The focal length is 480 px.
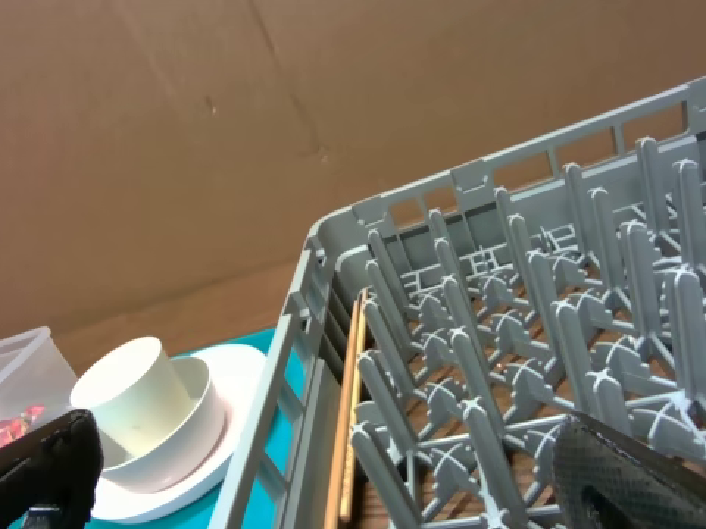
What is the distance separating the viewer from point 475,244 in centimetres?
45.8

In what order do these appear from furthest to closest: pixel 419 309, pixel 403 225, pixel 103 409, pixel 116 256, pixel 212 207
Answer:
pixel 116 256, pixel 212 207, pixel 403 225, pixel 419 309, pixel 103 409

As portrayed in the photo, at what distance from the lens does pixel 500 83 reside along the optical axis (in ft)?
1.746

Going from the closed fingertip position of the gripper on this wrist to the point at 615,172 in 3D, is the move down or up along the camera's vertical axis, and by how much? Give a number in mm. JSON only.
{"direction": "up", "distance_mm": 110}

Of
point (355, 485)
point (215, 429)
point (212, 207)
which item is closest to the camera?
point (355, 485)

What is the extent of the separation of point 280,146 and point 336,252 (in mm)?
201

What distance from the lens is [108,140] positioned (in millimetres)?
612

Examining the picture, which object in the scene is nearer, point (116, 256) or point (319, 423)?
point (319, 423)

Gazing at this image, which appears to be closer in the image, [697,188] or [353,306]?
[697,188]

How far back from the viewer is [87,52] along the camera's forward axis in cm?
55.9

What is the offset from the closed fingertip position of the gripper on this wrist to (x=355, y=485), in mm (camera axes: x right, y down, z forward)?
(7, 104, 203)

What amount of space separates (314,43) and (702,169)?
39.0 centimetres

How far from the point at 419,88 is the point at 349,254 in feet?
0.721

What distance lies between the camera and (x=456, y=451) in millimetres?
275

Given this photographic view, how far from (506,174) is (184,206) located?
0.419 meters

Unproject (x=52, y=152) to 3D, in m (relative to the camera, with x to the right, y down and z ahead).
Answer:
(-0.414, -0.155, 0.629)

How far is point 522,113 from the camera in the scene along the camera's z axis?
545mm

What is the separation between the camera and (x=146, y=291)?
0.727 m

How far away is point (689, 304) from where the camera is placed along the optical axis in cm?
23.7

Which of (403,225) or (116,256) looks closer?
(403,225)

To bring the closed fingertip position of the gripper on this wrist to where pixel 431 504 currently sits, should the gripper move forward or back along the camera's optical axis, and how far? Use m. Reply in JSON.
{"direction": "forward", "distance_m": 0.171}

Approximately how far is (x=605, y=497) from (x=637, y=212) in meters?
0.383

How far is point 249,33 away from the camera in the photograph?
53.0cm

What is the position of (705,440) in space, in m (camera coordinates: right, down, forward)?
(0.169, 0.085, 0.238)

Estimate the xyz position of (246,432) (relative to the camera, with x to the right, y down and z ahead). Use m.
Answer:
(-0.053, 0.084, 0.234)

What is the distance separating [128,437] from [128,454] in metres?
0.020

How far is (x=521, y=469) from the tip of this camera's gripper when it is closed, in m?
0.221
